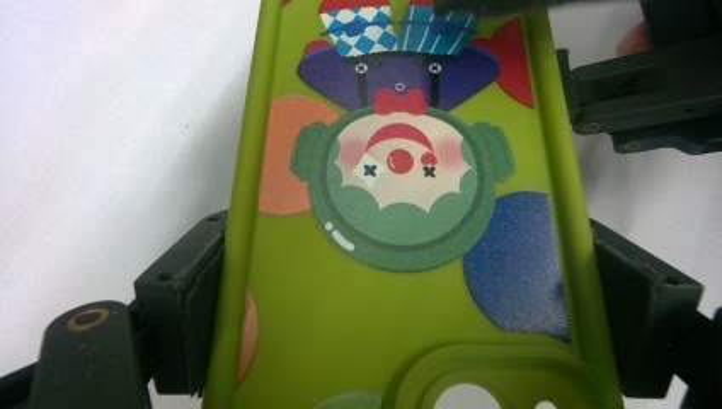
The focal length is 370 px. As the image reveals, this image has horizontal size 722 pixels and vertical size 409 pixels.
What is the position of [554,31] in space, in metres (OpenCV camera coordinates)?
(0.103, -0.091, 0.193)

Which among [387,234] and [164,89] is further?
[164,89]

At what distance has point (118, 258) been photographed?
6.14 inches

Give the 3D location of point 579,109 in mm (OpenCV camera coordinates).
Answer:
(61, -26, 101)

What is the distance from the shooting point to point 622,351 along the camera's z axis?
0.065 meters

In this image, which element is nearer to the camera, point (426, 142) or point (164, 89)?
point (426, 142)

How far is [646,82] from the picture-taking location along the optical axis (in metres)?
0.110

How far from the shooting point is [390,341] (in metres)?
0.068

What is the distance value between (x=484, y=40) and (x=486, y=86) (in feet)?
0.042

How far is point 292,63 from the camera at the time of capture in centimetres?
8.7

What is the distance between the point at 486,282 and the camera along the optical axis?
7.1cm

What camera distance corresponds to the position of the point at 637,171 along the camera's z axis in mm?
178

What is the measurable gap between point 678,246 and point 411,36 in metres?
0.171

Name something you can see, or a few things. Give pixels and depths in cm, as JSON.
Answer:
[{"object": "case", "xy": [401, 282], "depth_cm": 7.1}]

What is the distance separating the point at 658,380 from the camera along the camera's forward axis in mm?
63

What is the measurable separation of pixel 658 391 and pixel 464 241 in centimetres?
4.2

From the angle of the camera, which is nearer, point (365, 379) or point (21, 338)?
point (365, 379)

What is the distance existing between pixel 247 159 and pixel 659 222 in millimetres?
191
